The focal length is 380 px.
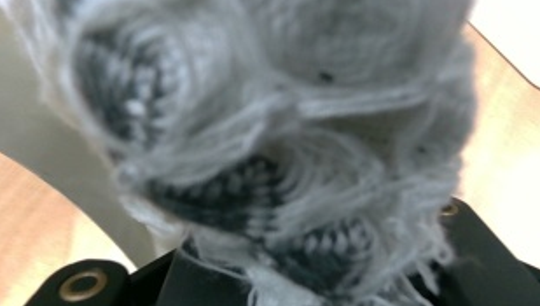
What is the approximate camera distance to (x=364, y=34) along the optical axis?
0.05 metres

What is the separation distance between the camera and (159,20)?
49mm

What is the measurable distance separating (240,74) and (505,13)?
122mm

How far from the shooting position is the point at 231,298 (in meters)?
0.06

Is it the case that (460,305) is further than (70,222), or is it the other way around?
(70,222)

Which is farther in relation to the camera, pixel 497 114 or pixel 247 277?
pixel 497 114

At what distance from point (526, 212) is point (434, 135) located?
0.07 meters

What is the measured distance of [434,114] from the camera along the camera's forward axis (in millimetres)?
53

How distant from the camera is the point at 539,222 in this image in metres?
0.10

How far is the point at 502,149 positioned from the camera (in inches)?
4.32

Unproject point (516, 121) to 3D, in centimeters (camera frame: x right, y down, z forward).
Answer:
(7.6, -1.0, 11.3)

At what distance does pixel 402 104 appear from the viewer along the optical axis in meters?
0.05

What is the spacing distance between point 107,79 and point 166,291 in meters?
0.04

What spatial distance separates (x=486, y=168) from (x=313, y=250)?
0.08 metres

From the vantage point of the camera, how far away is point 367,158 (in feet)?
0.18

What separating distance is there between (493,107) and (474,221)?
56mm

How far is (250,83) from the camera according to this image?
0.05m

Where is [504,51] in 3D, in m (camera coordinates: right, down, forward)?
(0.078, -0.034, 0.123)

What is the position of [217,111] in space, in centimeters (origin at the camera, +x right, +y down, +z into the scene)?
(-0.7, -0.6, 5.2)

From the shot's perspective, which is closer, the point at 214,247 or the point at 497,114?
the point at 214,247
